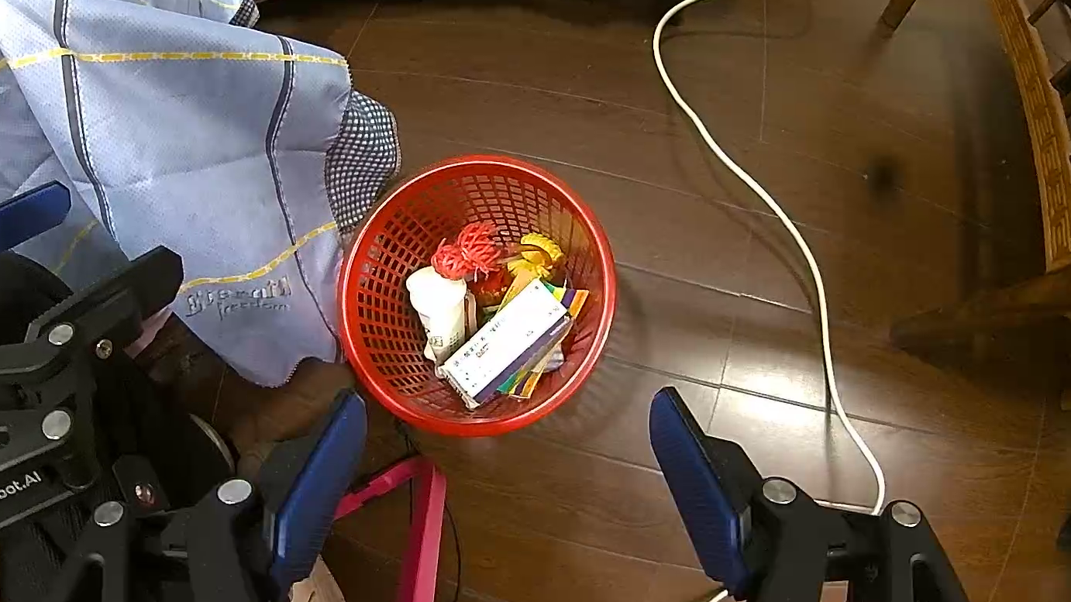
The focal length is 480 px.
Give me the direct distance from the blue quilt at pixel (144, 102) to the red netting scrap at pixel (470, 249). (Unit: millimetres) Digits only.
288
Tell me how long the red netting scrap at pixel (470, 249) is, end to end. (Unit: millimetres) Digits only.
61
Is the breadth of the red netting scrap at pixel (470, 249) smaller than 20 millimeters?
No
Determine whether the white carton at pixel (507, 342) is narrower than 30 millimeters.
No
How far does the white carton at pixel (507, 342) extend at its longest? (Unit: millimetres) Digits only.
108
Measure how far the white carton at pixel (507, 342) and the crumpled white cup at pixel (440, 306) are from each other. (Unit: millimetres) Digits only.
69
